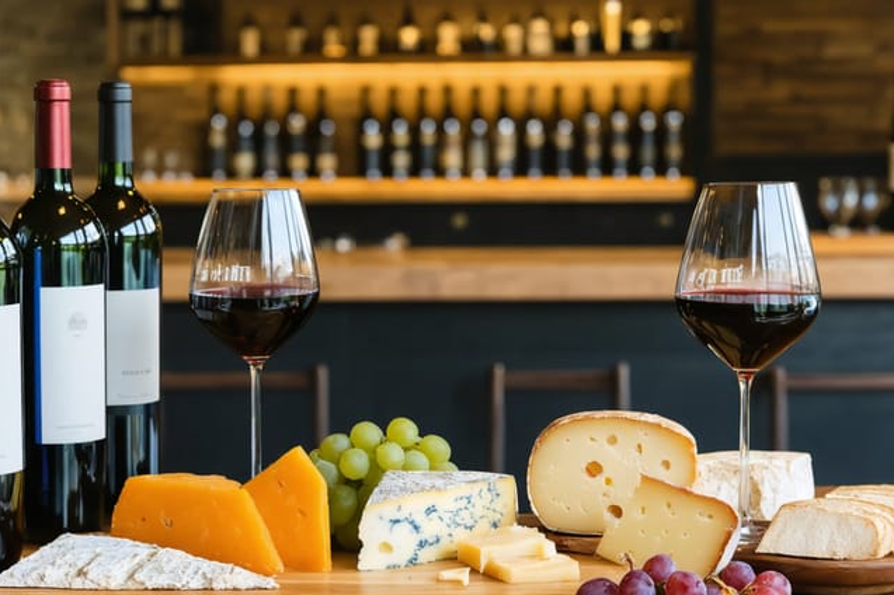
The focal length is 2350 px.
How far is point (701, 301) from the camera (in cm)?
151.8
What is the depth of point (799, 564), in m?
1.50
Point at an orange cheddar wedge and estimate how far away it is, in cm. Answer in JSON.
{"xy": [197, 519], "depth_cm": 150.3}
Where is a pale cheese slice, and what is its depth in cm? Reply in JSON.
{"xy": [604, 465], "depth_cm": 156.8}
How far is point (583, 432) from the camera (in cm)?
157.2
